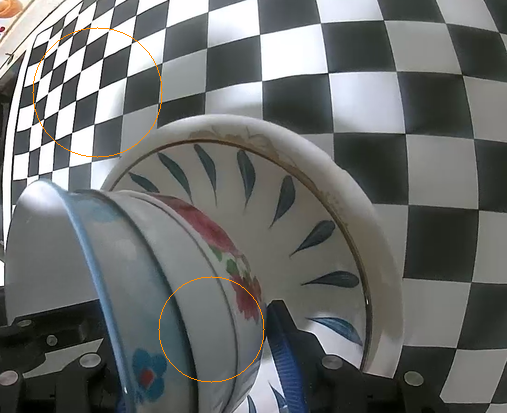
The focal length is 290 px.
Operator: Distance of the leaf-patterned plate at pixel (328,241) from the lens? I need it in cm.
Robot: 11.9 cm.
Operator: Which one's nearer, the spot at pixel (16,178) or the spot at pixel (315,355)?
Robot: The spot at pixel (315,355).
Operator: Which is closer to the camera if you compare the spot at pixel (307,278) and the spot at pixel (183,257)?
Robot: The spot at pixel (183,257).
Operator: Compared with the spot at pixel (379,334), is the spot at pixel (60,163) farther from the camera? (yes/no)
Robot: Yes.
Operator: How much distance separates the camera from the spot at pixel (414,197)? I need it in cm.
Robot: 14.2 cm.
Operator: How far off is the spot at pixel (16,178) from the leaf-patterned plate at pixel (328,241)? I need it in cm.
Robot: 44.2 cm.
